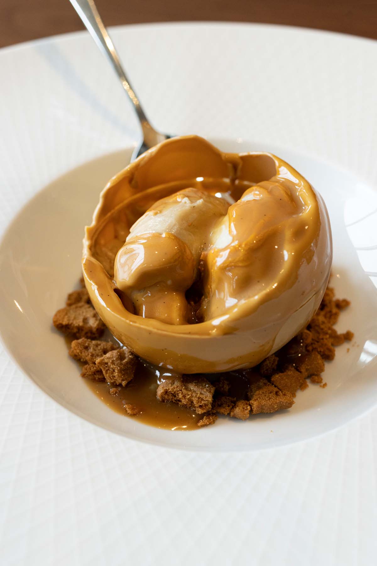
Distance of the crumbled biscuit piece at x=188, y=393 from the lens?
Roughly 9.3 inches.
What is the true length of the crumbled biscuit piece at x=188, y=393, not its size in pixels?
Best guess, 0.7 inches.
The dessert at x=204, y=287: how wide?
About 3.4 inches, judging by the image.
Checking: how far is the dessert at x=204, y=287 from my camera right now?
Looks like 9.1 inches.
